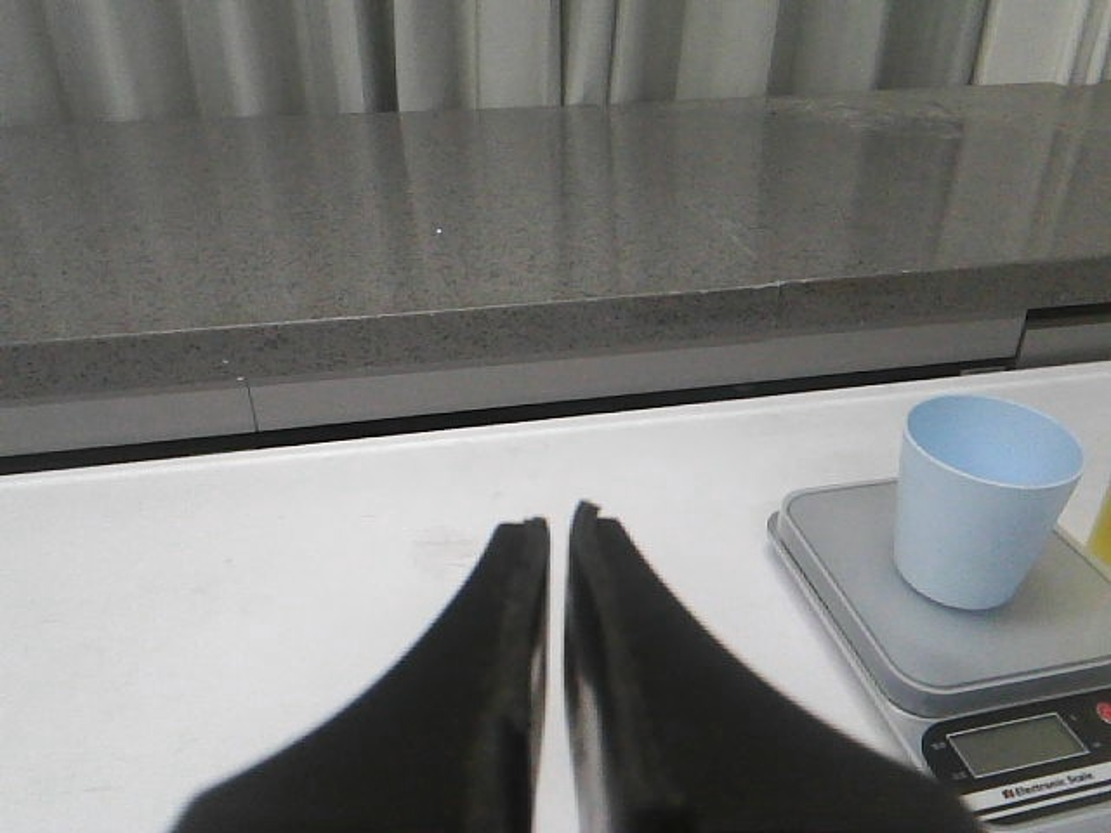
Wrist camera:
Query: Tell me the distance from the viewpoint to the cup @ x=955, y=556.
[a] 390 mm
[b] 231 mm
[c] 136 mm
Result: [a]
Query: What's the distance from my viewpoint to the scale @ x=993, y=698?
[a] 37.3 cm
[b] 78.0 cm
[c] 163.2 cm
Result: [a]
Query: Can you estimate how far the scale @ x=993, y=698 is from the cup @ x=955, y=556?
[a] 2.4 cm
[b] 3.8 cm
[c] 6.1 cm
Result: [c]
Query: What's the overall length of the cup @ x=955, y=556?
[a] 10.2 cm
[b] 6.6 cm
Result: [a]
